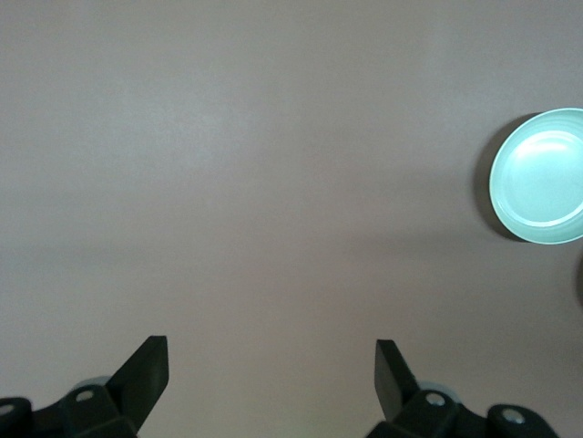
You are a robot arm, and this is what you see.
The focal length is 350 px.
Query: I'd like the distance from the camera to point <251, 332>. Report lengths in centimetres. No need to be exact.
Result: 61 cm
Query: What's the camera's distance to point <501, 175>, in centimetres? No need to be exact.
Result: 53 cm
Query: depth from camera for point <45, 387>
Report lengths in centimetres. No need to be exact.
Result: 64 cm
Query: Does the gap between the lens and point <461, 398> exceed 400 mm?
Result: yes
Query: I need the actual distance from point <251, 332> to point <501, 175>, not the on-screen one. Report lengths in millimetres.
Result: 470 mm
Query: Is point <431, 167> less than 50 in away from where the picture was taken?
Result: yes
